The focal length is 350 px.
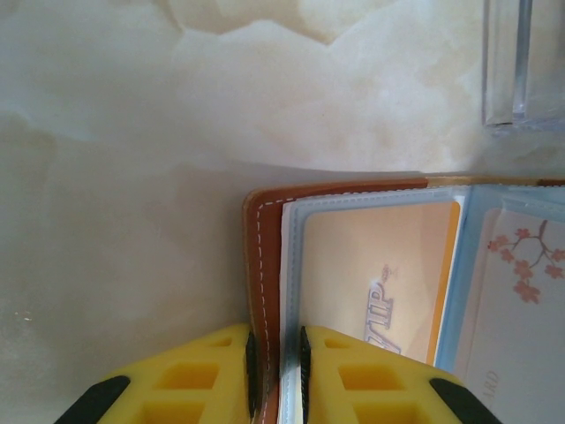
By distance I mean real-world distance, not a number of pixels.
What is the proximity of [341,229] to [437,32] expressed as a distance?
0.059 metres

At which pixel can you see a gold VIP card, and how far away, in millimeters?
(380, 274), 104 millimeters

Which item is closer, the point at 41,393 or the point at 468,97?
the point at 41,393

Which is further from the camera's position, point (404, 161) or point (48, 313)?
point (404, 161)

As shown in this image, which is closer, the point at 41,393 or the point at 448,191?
the point at 41,393

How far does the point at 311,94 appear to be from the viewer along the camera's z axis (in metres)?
0.085

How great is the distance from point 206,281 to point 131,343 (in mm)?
24

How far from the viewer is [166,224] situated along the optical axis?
8.1 cm

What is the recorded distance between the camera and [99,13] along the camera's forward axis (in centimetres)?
6.5

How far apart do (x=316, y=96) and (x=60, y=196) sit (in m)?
0.062

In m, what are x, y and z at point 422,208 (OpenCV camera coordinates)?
(0.044, -0.002, 0.105)

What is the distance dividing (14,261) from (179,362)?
0.133ft

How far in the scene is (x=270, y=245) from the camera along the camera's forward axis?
86 mm

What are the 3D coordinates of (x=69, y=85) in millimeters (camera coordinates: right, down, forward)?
(-40, -25, 67)

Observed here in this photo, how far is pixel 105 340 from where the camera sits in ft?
0.272

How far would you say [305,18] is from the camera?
8.0 centimetres

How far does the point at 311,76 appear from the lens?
0.275 feet

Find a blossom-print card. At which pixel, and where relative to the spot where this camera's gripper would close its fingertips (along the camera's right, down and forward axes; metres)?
[516,292], offset (0.074, -0.010, 0.014)

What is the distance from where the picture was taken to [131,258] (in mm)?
80
